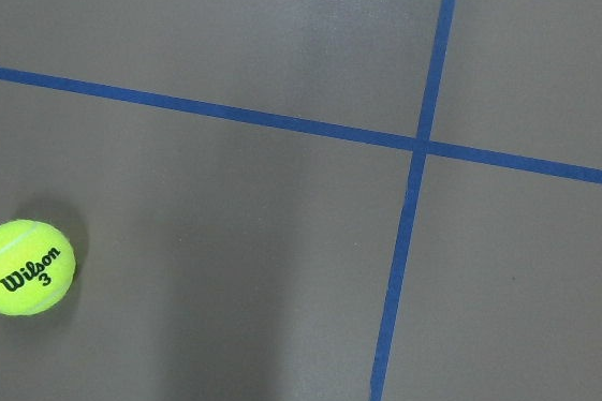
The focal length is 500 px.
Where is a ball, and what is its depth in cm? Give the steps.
Location: (24, 261)
Endpoints: (23, 220), (23, 314)
Size in the image = 314 - 220 = 94 px
Physical size ≈ 6.5 cm
Distance = focal length * physical size / size in the image = 500 * 6.5 / 94 = 34.6 cm
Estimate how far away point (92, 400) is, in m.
0.386
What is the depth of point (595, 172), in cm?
35.9
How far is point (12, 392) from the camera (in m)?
0.393
